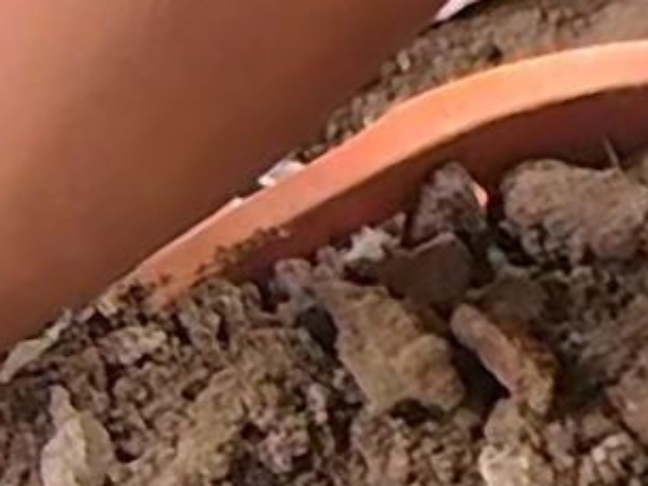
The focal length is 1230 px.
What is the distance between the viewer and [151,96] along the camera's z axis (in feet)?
0.891

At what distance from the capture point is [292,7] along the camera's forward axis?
0.261m

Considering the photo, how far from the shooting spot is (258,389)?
0.349 meters

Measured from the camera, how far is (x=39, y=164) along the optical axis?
286 millimetres

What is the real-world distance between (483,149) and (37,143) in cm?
18.7

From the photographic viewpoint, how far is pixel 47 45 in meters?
0.266

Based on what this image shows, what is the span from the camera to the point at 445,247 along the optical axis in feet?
1.349

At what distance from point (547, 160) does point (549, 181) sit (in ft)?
0.038

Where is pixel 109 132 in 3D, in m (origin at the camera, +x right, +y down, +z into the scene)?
(-0.049, -0.025, 0.279)

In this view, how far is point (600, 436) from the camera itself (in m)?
0.332

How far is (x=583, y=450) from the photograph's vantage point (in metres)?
0.329

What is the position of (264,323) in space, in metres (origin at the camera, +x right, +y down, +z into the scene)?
(-0.019, 0.024, 0.375)

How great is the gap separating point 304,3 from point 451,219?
0.547 feet

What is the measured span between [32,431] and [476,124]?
177 millimetres

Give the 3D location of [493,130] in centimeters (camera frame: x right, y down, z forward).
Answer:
(5.7, -3.9, 42.3)

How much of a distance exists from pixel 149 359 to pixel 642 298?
152 mm

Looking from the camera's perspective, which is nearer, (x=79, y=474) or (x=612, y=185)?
(x=79, y=474)

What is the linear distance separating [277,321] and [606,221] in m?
0.112

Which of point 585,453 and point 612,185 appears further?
point 612,185

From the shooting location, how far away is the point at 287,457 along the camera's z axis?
0.333 m
